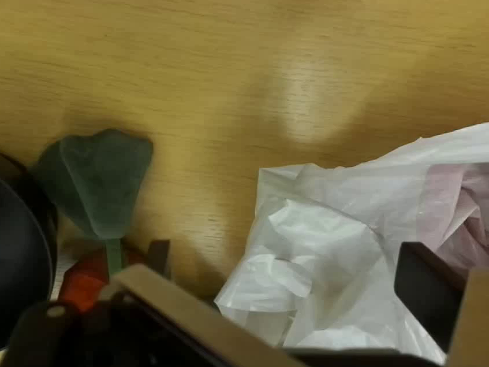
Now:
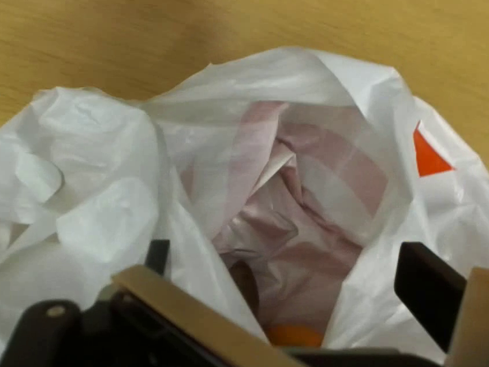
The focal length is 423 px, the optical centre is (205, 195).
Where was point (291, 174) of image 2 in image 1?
[474, 222]
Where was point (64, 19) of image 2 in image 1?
[268, 118]
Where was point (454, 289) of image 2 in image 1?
on the gripper
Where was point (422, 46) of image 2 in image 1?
out of view
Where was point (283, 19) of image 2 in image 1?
[463, 81]
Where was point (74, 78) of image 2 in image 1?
[276, 160]
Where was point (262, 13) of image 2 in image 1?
[443, 79]
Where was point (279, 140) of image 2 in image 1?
[461, 194]
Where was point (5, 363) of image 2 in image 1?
on the gripper
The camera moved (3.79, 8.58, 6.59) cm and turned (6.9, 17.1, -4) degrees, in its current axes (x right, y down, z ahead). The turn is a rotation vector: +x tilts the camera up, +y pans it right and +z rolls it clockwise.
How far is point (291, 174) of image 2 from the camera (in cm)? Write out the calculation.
Match in image 1: (474, 222)
Lens distortion: small
Without the rotation = (474, 222) rotated by (-6.9, -17.1, 4) degrees = (320, 280)
Disparity in y = 280 - 174 = 106 px
Pixels from centre = 280 - 195 = 85 px
Depth = (focal length × move down - pixels from centre × move ahead) / disparity = (423 × 8.58 - 85 × 6.59) / 106 = (3629.34 - 560.15) / 106 = 3069.19 / 106 = 29.0 cm
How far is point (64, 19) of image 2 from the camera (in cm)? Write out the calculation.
Match in image 1: (268, 118)
Lens distortion: small
Without the rotation = (268, 118) rotated by (-6.9, -17.1, 4) degrees = (144, 170)
Disparity in y = 170 - 19 = 151 px
Pixels from centre = 170 - 195 = -25 px
Depth = (focal length × move down - pixels from centre × move ahead) / disparity = (423 × 8.58 - (-25) × 6.59) / 151 = (3629.34 - (-164.75)) / 151 = 3794.09 / 151 = 25.1 cm
